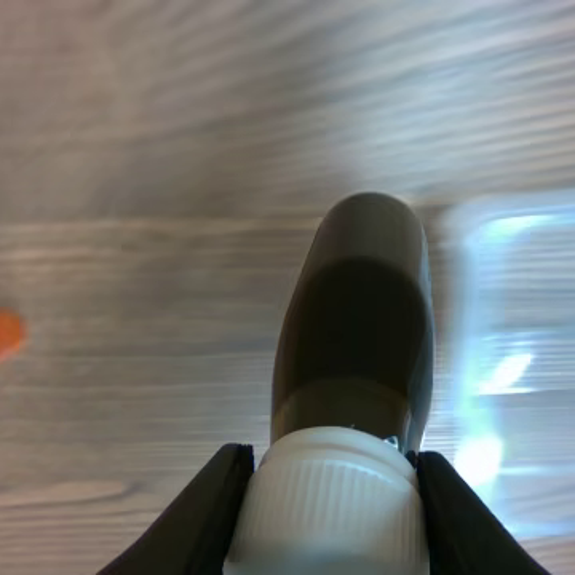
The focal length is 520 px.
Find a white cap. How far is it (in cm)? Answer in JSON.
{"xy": [331, 519], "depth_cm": 7.0}
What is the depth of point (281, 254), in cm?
27.1
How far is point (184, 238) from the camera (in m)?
0.269
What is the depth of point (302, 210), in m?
0.264
